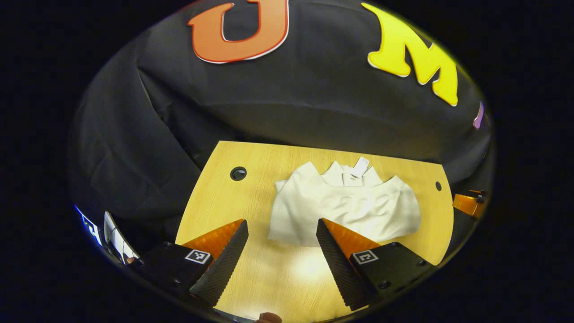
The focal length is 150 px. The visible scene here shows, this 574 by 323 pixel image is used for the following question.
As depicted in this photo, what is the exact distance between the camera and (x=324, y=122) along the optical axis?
1.284 feet

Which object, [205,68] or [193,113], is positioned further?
[193,113]

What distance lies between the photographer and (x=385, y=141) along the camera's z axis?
394 mm

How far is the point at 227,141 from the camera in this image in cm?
55.2

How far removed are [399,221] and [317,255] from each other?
0.229 meters

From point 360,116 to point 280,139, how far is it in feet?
0.911

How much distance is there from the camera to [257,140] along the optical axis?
0.521m

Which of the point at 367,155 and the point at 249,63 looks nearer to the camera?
the point at 249,63

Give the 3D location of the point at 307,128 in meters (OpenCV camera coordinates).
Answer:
(0.066, -0.130, 0.427)

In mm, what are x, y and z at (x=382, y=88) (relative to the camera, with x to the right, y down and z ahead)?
(239, -216, 245)

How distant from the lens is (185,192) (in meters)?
0.661

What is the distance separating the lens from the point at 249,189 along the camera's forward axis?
16.07 inches

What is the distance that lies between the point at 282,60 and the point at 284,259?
53.0 centimetres

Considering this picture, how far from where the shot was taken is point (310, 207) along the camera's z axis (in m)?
0.319

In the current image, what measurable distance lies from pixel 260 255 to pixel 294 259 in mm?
82

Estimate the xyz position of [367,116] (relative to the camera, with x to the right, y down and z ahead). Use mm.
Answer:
(227, -156, 333)

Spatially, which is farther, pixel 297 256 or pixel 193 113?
pixel 193 113

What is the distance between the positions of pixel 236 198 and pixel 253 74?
0.389 meters

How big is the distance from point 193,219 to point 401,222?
0.581 m

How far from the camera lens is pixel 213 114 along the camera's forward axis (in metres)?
0.423

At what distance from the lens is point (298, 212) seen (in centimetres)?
31.7
